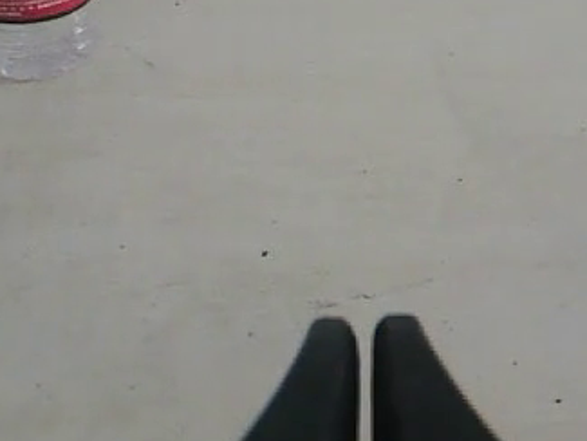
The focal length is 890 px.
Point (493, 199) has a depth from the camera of 402 mm.
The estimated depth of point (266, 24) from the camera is 520 mm.
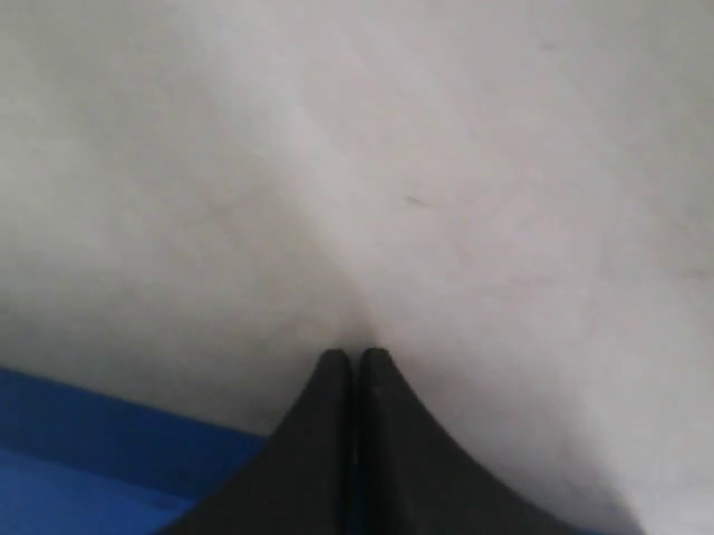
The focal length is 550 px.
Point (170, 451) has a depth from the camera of 113 mm.
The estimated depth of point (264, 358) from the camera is 121 mm.
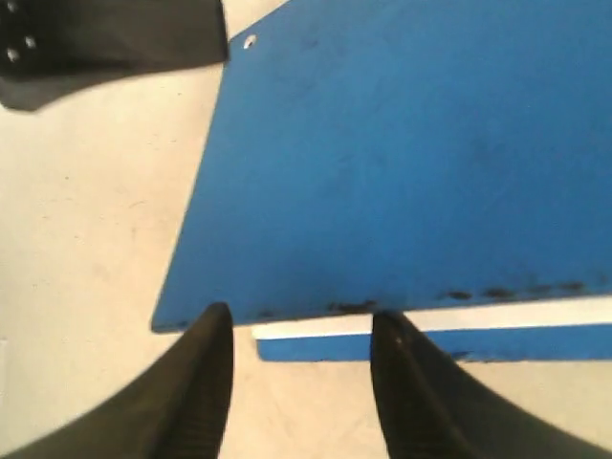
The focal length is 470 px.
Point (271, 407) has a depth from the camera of 202 mm.
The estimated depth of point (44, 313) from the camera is 380 mm.
